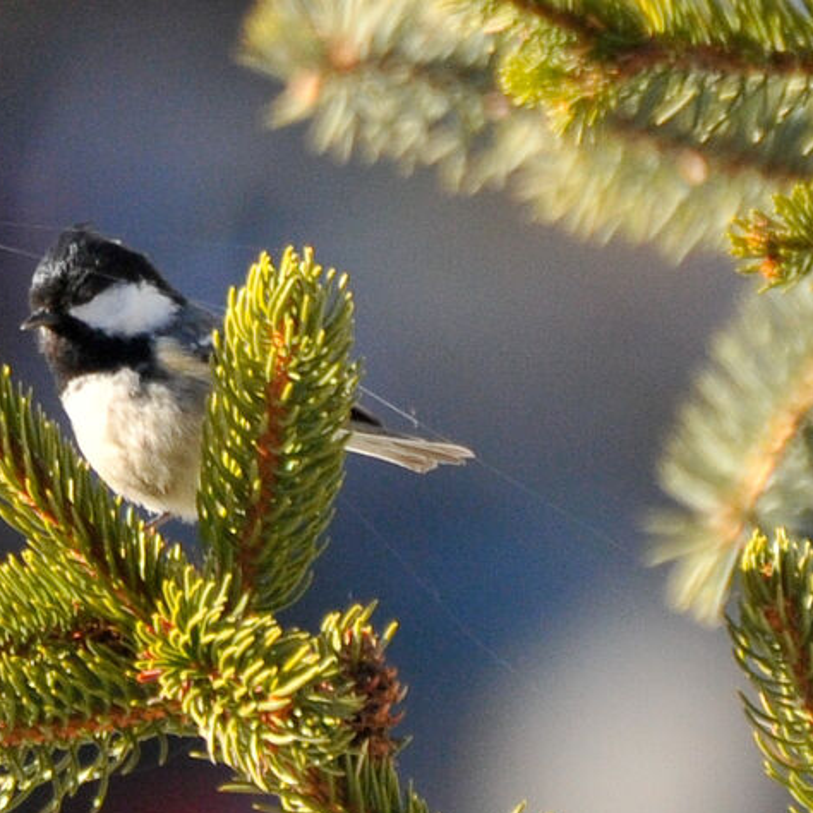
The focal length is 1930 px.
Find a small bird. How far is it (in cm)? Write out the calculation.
Pixel: (151, 374)
Opposite edges: (33, 301), (429, 470)
Size in the image = sqrt((429 - 33)**2 + (470 - 301)**2) = 431 px
Real size ~ 9.4 cm
Distance from the camera = focal length * real size / size in the image = 1930 * 9.4 / 431 = 42.1 cm
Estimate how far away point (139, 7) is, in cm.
48.0
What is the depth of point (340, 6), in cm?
34.9
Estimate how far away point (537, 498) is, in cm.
47.1
